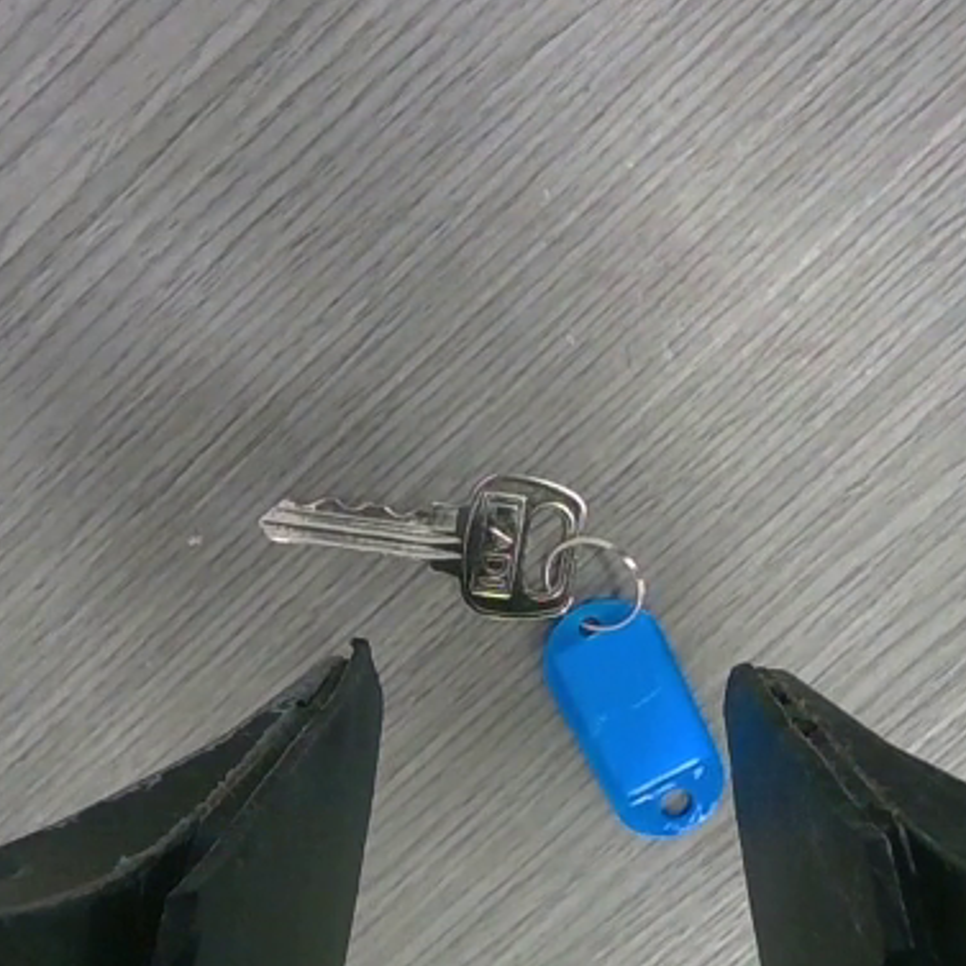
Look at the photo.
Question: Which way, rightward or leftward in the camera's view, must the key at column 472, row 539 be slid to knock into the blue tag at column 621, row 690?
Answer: Rightward

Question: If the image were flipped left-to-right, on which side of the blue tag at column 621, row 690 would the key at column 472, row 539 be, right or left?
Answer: Right

